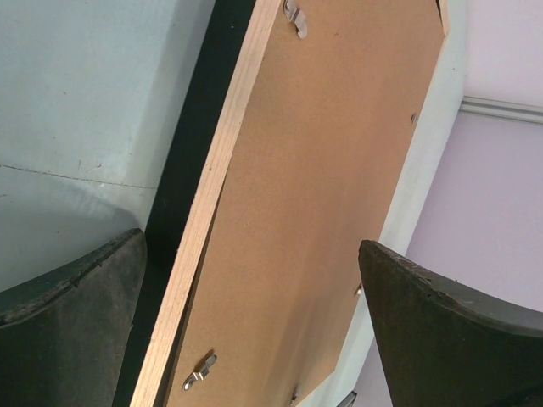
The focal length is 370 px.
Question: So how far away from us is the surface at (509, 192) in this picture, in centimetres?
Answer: 80.3

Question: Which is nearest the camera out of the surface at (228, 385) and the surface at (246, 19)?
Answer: surface at (246, 19)

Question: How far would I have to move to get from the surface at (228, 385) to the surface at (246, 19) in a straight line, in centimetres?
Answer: 21.8

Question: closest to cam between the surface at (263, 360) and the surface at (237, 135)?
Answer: surface at (237, 135)

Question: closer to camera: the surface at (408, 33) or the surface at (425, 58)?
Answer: surface at (408, 33)

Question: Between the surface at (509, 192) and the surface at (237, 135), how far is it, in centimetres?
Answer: 83.5

